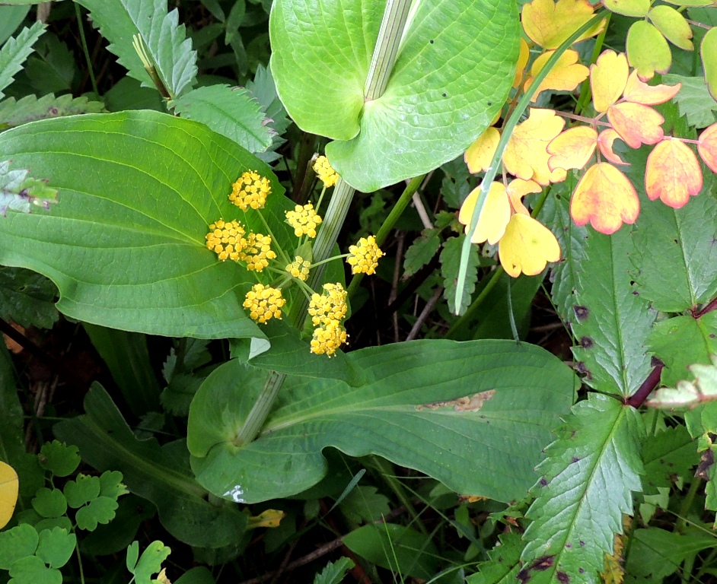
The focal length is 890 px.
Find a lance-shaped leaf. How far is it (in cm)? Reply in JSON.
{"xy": [388, 419], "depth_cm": 30.4}
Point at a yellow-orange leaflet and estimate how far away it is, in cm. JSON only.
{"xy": [534, 147], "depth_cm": 23.9}
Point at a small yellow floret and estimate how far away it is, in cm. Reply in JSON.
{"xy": [226, 239], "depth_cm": 25.7}
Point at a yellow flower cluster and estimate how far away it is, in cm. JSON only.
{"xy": [328, 319], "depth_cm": 25.6}
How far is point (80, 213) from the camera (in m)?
0.24
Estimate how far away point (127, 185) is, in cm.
24.5
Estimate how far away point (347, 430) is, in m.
0.30
